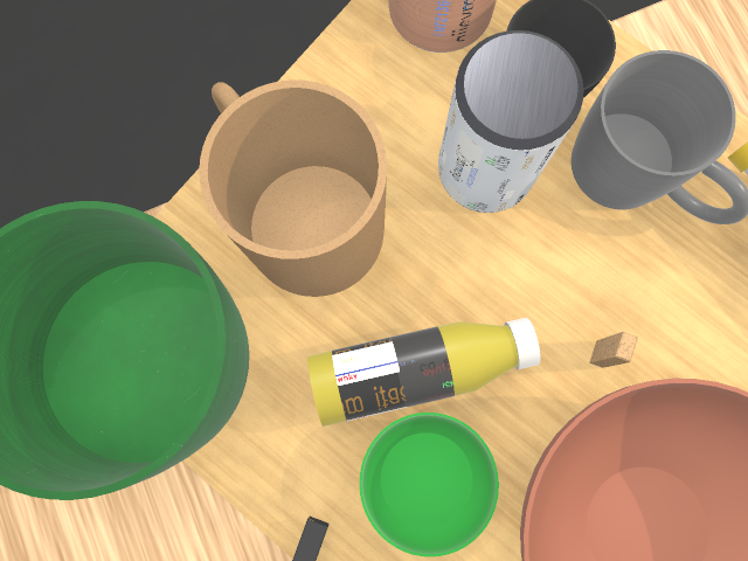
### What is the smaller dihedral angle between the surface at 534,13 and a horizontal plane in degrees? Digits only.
84

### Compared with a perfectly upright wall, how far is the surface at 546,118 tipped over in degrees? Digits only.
90

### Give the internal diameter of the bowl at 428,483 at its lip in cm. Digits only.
8

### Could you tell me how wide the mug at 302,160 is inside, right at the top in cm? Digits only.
9

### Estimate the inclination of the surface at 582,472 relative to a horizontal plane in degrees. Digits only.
33

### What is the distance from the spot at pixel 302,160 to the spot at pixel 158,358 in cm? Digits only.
16

